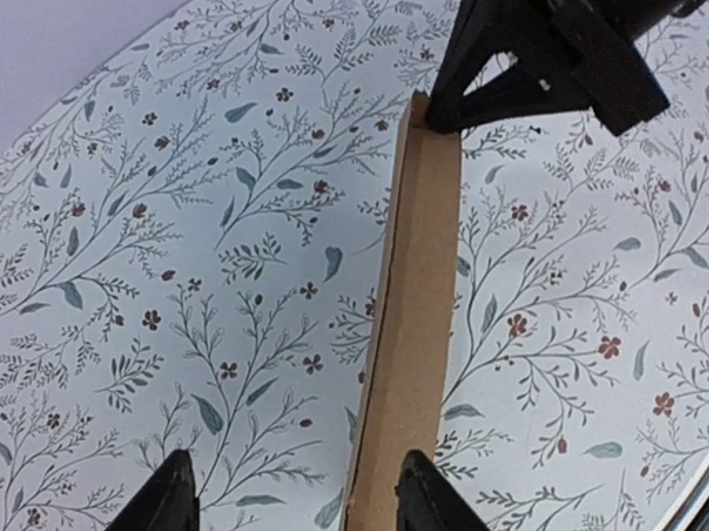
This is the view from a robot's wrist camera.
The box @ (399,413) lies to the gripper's right.
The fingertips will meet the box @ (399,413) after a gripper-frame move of 0.040 m to the right, 0.048 m down and 0.064 m forward.
